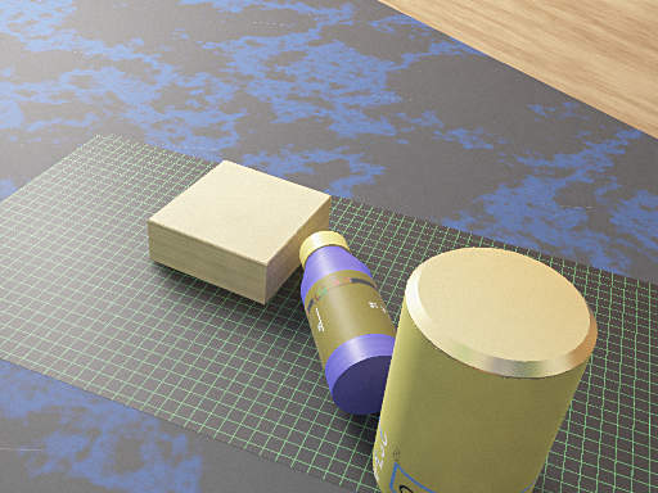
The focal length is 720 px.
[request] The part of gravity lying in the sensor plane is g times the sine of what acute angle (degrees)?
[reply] 53
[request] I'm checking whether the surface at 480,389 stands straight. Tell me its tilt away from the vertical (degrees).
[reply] 0
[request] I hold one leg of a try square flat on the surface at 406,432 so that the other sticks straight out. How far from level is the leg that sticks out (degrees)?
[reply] 0
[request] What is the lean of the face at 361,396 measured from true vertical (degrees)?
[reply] 0
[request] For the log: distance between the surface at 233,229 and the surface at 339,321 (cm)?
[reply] 10.5
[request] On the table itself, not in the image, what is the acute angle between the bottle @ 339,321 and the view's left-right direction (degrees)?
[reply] 77
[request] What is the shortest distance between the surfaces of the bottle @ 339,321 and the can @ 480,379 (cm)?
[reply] 0.4
